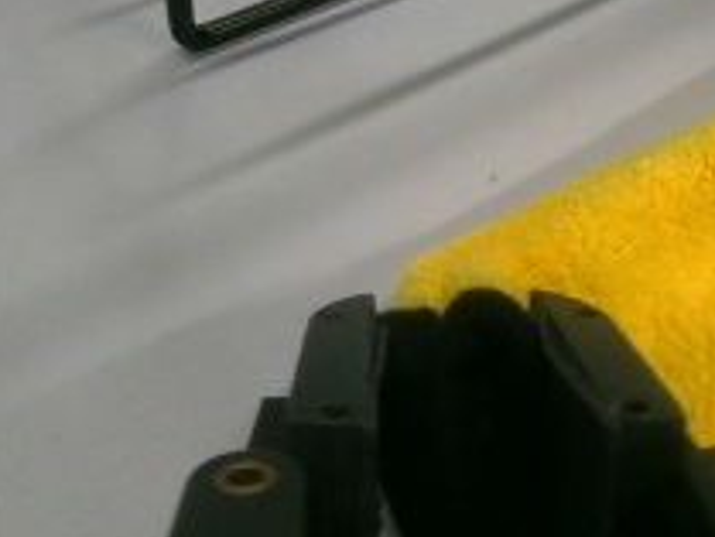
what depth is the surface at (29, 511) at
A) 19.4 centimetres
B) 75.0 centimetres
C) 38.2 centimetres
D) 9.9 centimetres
D) 9.9 centimetres
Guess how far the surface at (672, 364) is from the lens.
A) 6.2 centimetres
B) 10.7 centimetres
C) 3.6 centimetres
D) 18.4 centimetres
B) 10.7 centimetres
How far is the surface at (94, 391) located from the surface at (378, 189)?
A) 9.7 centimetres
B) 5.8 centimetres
B) 5.8 centimetres
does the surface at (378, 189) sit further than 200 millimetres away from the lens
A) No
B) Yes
A) No
